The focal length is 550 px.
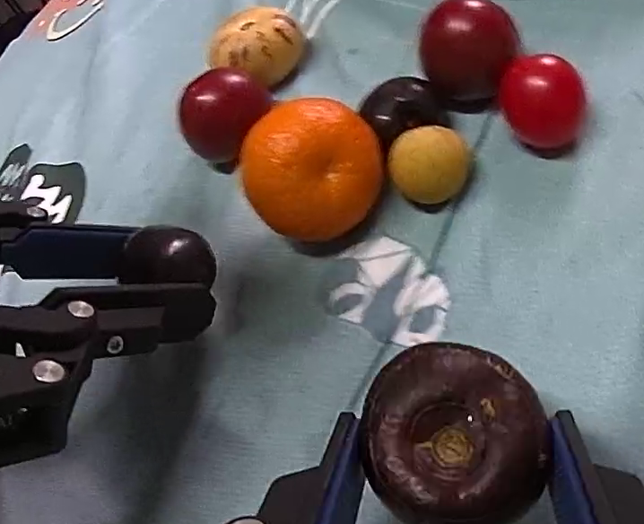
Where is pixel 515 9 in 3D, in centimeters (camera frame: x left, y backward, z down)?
(-7.9, -21.3, -11.2)

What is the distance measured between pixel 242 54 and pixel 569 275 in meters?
0.165

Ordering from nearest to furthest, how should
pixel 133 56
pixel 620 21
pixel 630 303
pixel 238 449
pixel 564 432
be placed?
pixel 564 432, pixel 630 303, pixel 238 449, pixel 620 21, pixel 133 56

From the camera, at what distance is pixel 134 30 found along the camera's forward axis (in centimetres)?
34.7

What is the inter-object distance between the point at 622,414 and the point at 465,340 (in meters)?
0.049

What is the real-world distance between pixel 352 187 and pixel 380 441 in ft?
0.278

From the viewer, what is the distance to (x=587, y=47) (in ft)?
0.614

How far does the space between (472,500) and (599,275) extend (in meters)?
0.084

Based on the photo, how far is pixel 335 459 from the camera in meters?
0.099

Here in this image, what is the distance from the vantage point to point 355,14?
0.821 ft

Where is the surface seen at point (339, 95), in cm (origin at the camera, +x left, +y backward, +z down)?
(-0.5, -22.3, -6.9)

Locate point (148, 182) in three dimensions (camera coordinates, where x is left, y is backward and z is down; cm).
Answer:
(8.2, -24.7, -3.6)

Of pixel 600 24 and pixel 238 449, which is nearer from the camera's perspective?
pixel 238 449

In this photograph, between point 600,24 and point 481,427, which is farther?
point 600,24

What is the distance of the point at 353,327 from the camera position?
0.169 meters

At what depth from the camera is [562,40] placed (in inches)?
7.61

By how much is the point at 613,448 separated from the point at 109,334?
5.18 inches

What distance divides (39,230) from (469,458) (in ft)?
0.460

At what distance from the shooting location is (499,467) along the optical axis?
0.095m

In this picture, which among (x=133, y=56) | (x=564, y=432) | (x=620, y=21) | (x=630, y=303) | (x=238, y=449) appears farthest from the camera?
(x=133, y=56)

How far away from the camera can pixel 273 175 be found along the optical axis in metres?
0.167

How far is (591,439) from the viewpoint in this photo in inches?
4.86

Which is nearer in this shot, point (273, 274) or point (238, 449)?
point (238, 449)
